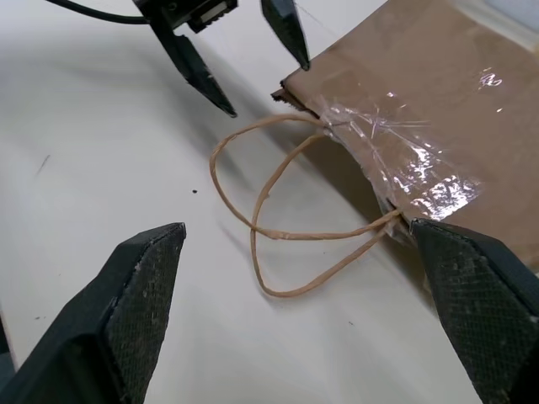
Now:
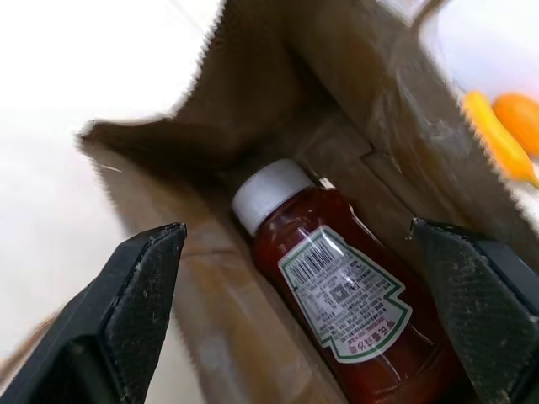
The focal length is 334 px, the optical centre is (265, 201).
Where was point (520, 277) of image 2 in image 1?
on the gripper
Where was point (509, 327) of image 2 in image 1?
on the gripper
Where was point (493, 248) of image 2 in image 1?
on the gripper
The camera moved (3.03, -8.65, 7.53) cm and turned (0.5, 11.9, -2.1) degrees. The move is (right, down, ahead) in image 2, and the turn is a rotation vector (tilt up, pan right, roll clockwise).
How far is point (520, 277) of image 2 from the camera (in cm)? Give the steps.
Same point in image 1: it moves with the camera, so can't triangulate
Depth ~ 6.4 cm
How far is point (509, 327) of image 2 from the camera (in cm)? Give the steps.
Same point in image 1: it moves with the camera, so can't triangulate
Depth ~ 6.2 cm
